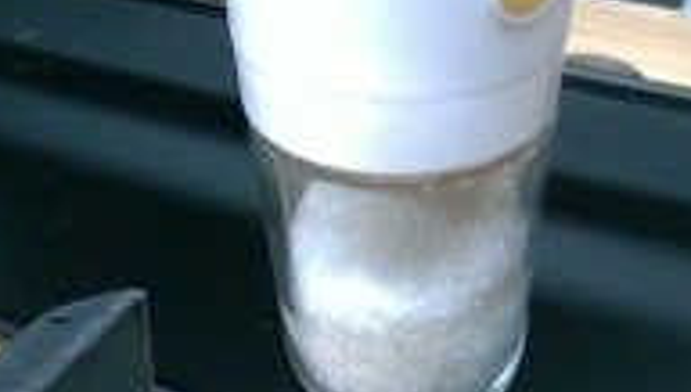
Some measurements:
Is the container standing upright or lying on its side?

Standing upright

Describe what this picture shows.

A clear container with a white top holds pale, grainy material in front of a dark surface, with a dark pointed piece at the lower left.

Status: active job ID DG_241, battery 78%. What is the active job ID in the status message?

DG_241

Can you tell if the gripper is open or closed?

No, too little of the gripper is clearly in view to tell whether it is open or closed.

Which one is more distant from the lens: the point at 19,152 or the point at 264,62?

point at 19,152

